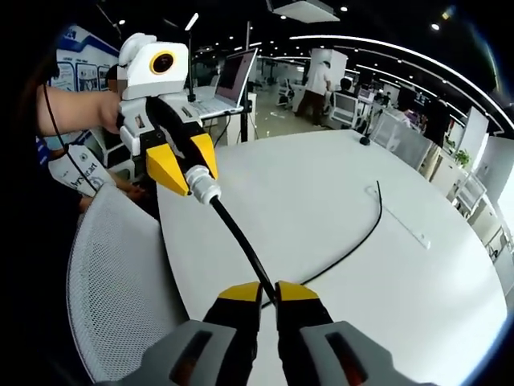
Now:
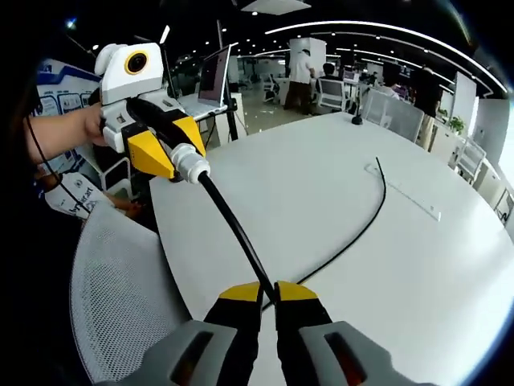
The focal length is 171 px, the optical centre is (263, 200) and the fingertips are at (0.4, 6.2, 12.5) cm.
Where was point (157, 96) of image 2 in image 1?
[177, 101]
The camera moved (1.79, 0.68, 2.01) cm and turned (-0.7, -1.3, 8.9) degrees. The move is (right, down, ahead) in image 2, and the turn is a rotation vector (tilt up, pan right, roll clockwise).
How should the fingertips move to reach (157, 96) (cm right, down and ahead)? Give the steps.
In image 1: (177, 101)
Lens distortion: too large to triangulate
Depth ≈ 13.7 cm
Right of the camera ≈ -11.9 cm
Down from the camera ≈ -11.6 cm
Offset = (right, down, depth) − fingertips = (-11.9, -11.6, 13.7) − (0.4, 6.2, 12.5) = (-12.3, -17.8, 1.2) cm
Between the fingers? no
